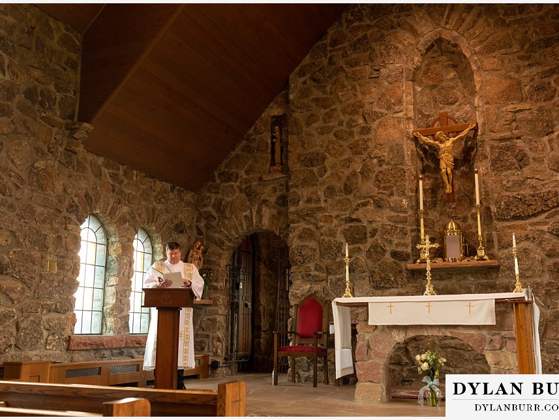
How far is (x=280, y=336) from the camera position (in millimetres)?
9734

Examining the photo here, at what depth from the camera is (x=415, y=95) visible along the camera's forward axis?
290 inches

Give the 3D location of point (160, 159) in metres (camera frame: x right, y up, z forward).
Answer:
(-1.59, 0.68, 7.51)

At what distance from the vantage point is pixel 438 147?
7099mm

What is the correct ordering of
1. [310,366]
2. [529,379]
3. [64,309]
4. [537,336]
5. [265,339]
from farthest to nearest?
[265,339] > [310,366] > [64,309] > [537,336] > [529,379]

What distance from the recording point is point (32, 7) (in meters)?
5.81

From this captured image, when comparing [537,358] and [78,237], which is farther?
[78,237]

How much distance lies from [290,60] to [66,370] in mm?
4837

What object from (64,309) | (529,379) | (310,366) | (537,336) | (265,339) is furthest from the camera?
(265,339)

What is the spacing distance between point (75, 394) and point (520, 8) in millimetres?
6682

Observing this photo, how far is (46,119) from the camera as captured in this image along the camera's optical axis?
593 cm

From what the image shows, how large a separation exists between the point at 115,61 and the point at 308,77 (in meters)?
2.76

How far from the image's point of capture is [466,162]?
7.12 m

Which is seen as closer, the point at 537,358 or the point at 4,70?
the point at 537,358

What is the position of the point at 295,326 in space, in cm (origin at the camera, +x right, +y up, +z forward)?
(21, -146, 708)

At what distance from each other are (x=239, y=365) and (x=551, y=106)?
6.08m

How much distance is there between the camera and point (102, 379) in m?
6.08

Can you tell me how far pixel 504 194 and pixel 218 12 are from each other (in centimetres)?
396

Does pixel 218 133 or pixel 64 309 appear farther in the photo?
pixel 218 133

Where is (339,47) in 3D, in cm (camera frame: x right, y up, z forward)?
(82, 223, 773)

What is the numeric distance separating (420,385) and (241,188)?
363 centimetres

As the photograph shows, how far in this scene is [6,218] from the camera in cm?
539

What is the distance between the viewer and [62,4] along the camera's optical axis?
234 inches
